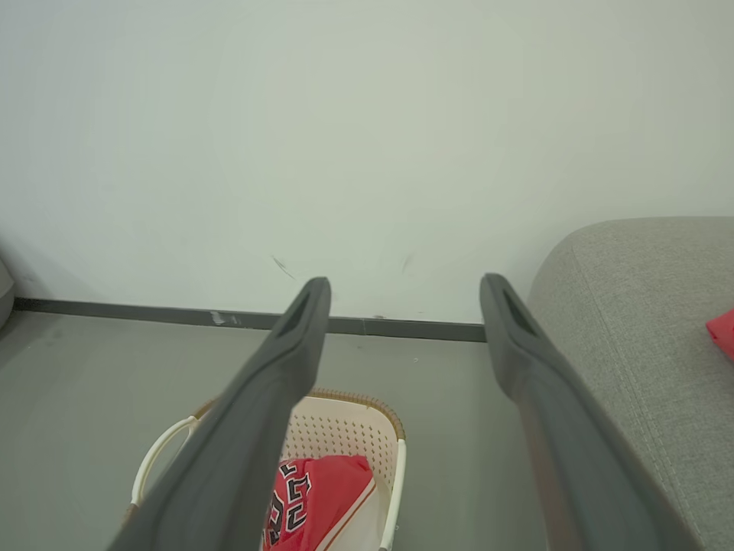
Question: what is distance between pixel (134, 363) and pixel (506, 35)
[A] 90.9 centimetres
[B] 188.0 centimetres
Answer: A

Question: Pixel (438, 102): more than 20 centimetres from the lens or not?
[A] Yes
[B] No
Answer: A

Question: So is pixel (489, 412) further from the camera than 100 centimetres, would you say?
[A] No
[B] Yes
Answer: A

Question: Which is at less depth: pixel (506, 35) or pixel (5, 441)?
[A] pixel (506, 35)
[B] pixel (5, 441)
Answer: A

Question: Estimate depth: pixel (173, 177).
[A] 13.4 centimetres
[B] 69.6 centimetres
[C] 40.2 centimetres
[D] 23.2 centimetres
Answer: B

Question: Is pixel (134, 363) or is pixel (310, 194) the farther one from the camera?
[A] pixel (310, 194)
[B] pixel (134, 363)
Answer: B

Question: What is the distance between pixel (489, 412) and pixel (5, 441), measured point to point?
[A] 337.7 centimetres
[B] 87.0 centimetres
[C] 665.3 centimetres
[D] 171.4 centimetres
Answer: B

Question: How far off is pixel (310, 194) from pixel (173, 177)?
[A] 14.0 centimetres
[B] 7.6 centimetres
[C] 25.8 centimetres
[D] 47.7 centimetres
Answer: C

